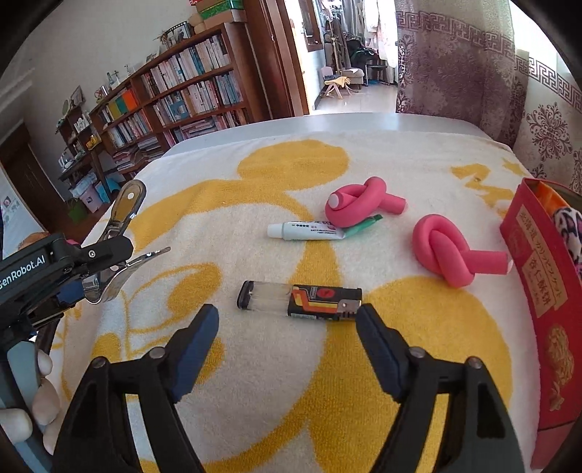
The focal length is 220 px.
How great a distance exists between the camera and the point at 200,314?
0.327 feet

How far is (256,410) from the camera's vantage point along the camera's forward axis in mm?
103

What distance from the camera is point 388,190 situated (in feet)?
0.663

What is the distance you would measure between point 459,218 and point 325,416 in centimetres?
19.5

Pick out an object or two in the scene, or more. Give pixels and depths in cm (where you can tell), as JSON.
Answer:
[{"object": "small white tube", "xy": [306, 231], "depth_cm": 17.5}, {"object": "lighter", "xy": [300, 300], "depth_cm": 13.9}, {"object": "red box", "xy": [542, 291]}]

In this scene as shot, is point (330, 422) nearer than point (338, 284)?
Yes

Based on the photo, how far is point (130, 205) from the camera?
0.408ft

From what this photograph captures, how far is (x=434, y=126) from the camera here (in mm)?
306

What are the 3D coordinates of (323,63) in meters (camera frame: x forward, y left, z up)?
(2.518, -0.564, 2.853)

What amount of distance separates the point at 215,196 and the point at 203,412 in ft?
0.749

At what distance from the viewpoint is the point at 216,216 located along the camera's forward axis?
8.99 inches

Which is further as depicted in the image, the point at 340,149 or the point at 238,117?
the point at 238,117

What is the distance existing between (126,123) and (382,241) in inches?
81.38

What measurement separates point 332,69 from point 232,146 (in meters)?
3.388

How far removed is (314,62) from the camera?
2.220 metres

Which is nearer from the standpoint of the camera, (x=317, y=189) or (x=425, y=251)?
(x=425, y=251)

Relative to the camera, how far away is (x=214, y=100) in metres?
1.083

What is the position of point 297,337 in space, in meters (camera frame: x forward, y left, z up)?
(0.130, -0.006, -0.055)
